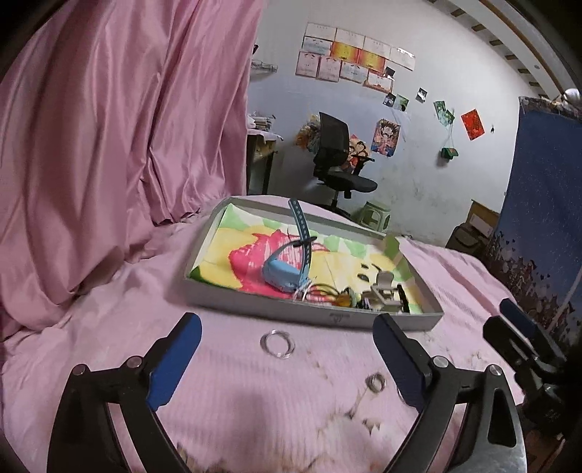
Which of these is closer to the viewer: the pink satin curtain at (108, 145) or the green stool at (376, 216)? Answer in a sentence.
It looks like the pink satin curtain is nearer.
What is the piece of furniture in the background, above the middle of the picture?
It is a black office chair.
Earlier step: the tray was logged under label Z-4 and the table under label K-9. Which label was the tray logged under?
Z-4
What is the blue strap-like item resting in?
The grey-rimmed tray
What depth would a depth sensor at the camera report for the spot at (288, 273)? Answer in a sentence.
It's about 29.8 centimeters away.
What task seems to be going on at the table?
Sorting small accessories
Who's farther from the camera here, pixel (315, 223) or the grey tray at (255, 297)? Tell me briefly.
Probably pixel (315, 223).
